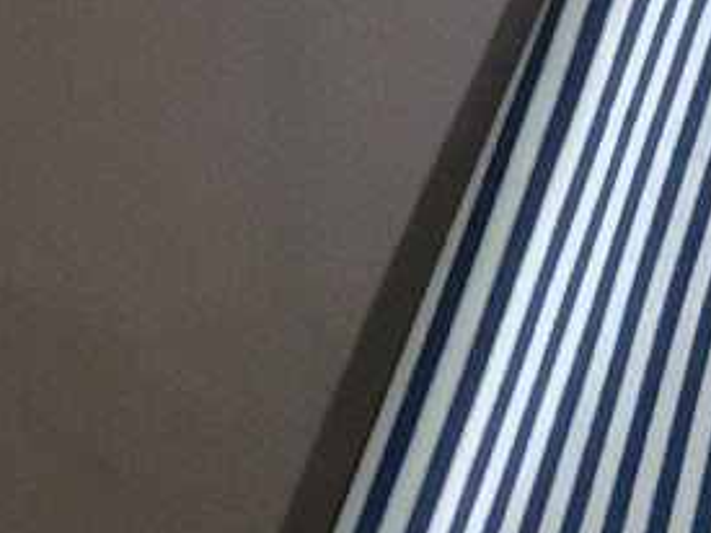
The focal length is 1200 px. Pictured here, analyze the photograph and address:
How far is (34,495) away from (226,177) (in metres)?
0.050

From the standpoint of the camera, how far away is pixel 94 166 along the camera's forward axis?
162 millimetres

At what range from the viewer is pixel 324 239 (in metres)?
0.172

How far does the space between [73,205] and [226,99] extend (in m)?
0.026

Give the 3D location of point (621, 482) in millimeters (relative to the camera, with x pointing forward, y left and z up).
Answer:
(183, -38, -31)

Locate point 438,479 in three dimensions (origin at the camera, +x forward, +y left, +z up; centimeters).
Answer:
(17.4, -1.1, -3.0)

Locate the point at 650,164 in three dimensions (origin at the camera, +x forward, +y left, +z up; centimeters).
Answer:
(18.6, -4.4, 1.6)

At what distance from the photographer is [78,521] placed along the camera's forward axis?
16.2 centimetres

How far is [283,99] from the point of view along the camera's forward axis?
0.559ft

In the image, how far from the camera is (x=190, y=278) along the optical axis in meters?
0.166

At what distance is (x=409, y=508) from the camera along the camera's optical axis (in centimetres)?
17.2

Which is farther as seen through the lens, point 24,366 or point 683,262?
point 683,262

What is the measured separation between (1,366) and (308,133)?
0.053 meters

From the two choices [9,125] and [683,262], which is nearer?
[9,125]

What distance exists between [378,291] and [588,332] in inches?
1.26

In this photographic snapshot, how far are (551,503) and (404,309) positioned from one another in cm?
3.5

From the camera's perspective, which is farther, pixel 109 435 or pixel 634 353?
pixel 634 353

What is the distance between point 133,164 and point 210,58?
0.019m

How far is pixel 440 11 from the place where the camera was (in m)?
0.177

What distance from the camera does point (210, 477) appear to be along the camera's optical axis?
6.59 inches

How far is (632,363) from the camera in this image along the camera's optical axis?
184 mm
